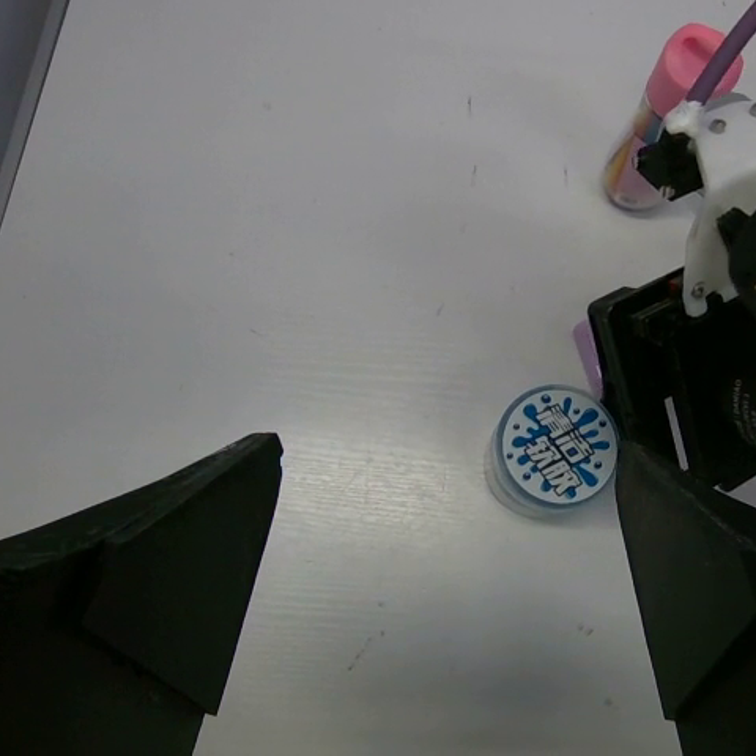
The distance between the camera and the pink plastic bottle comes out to 0.31 m.
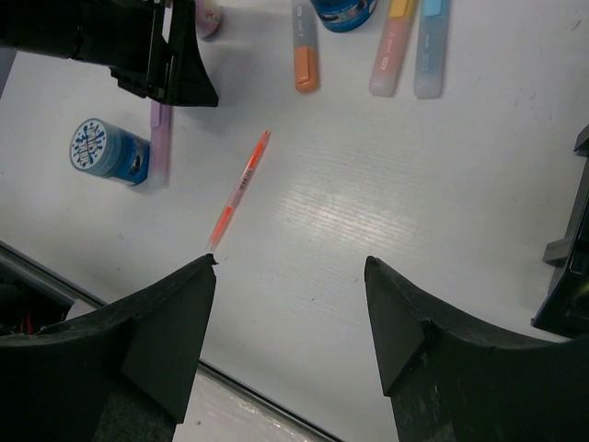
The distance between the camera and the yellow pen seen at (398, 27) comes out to 0.34 m.
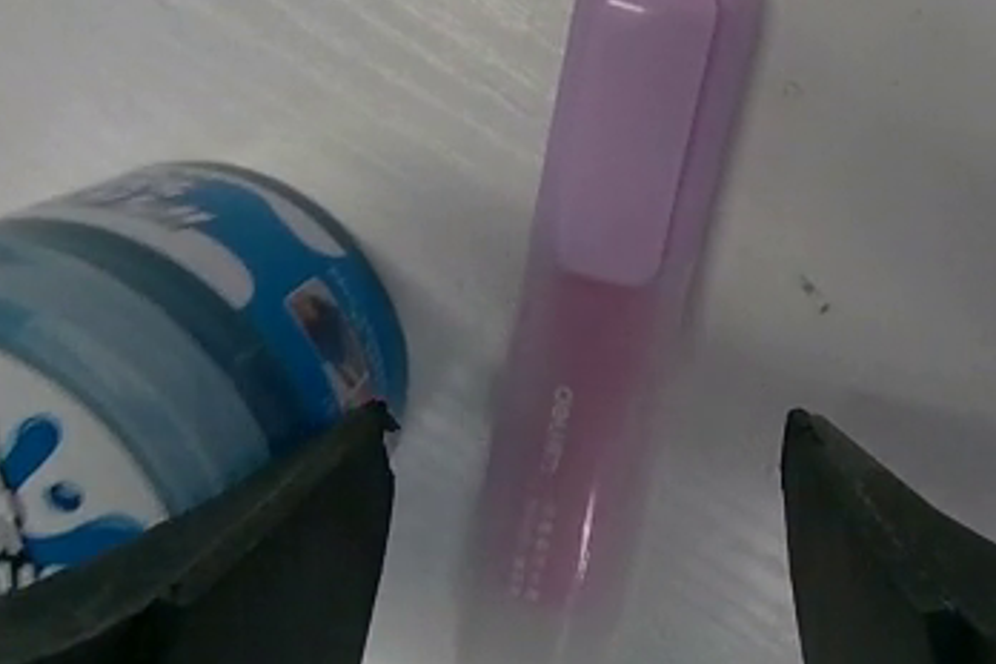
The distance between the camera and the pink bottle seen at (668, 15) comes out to 0.15 m.
